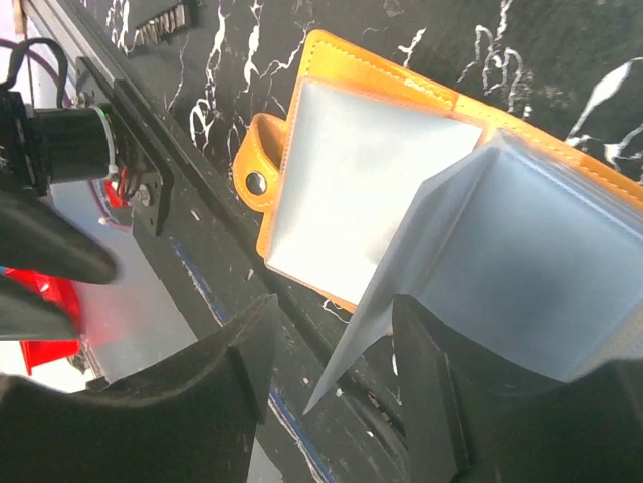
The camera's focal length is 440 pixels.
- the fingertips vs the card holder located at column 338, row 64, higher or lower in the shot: lower
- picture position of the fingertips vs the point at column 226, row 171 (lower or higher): lower
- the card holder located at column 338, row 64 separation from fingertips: 82 millimetres
